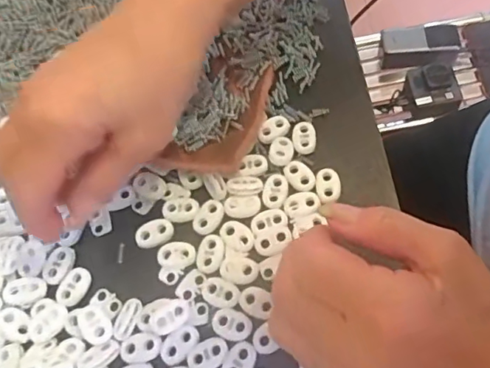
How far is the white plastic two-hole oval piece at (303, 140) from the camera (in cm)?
32.4
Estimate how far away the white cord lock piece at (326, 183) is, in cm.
30.8
